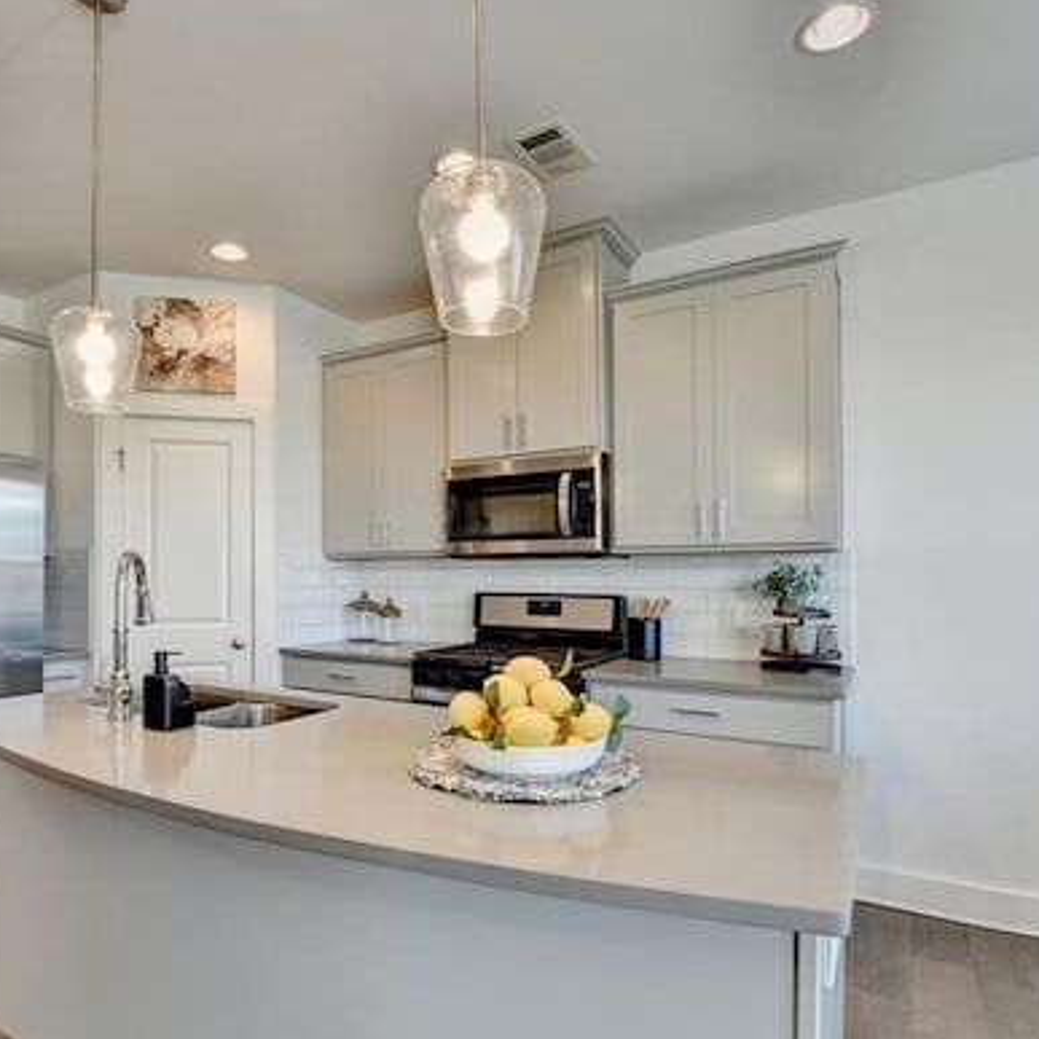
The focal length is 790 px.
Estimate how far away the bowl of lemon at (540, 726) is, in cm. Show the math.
Edges: (446, 718), (616, 718)
Real span ≈ 29.3 cm
Span in the image = 616 - 446 = 170 px
Depth = focal length × real span / span in the image = 790 × 29.3 / 170 = 136.2 cm
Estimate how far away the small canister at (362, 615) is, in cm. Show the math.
Edges: (361, 589), (365, 642)
Real span ≈ 28.4 cm
Span in the image = √((365 - 361)² + (642 - 589)²) = 53 px
Depth = focal length × real span / span in the image = 790 × 28.4 / 53 = 423.3 cm
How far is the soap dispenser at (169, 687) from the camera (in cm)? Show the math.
Edges: (168, 650), (168, 731)
Real span ≈ 19.4 cm
Span in the image = 731 - 650 = 81 px
Depth = focal length × real span / span in the image = 790 × 19.4 / 81 = 189.2 cm
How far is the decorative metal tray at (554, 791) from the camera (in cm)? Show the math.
Edges: (410, 768), (638, 779)
Real span ≈ 39.0 cm
Span in the image = √((638 - 410)² + (779 - 768)²) = 228 px
Depth = focal length × real span / span in the image = 790 × 39.0 / 228 = 135.1 cm
